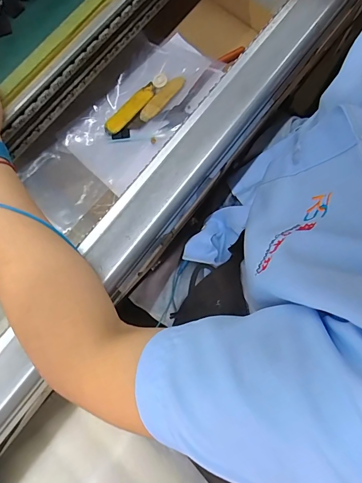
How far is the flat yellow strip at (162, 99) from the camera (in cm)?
45.6
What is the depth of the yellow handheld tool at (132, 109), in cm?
45.1
